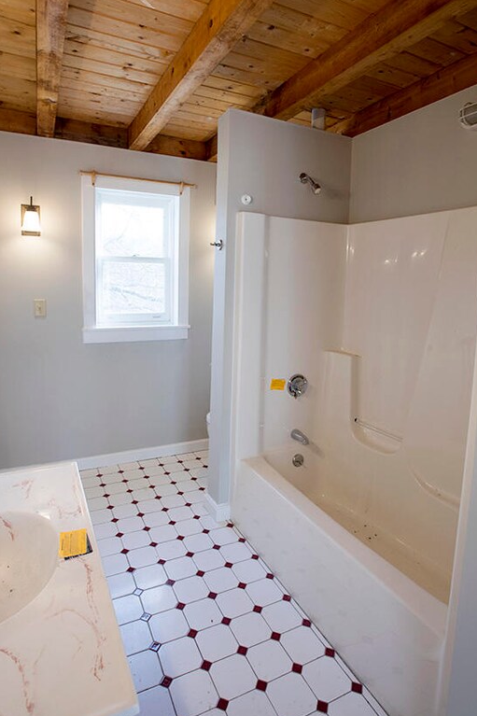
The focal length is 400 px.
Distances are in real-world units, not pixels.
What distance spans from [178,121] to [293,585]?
2.87m

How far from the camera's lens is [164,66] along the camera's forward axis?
6.29 ft

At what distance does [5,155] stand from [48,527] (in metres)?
2.40

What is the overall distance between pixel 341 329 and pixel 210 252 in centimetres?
126

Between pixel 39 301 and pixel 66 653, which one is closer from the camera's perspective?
pixel 66 653

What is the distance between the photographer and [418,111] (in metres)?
2.06

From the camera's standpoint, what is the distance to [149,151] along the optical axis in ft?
9.57

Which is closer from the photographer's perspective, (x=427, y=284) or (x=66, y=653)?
(x=66, y=653)

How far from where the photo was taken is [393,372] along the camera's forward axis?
2.23 metres

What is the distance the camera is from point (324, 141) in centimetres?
235

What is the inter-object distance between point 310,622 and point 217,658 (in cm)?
42

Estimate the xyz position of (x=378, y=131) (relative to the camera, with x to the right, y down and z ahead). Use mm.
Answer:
(839, -1366, 2289)

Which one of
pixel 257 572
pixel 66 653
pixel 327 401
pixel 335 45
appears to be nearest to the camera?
pixel 66 653

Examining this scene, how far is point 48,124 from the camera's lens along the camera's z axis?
7.65ft

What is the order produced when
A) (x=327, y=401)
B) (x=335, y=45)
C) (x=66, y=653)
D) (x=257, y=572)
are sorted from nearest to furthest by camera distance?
(x=66, y=653)
(x=335, y=45)
(x=257, y=572)
(x=327, y=401)

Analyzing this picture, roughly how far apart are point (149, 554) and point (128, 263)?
1937 mm

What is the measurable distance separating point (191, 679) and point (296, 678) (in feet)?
1.26

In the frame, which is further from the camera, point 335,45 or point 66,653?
point 335,45

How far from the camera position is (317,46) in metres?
1.76

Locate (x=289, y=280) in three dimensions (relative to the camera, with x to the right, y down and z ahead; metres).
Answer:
(0.30, -0.46, 2.30)

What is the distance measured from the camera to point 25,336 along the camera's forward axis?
8.86 ft

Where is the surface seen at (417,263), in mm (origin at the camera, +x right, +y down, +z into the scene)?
(939, -502, 2064)

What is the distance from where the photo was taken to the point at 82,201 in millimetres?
2669
